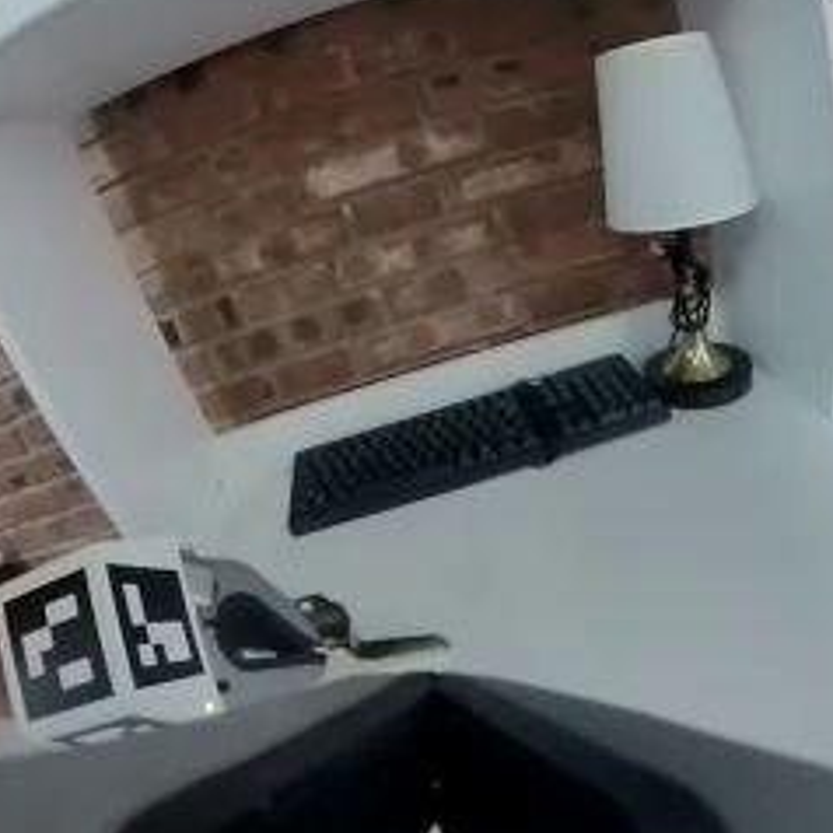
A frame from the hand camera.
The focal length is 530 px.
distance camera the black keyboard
~0.581m
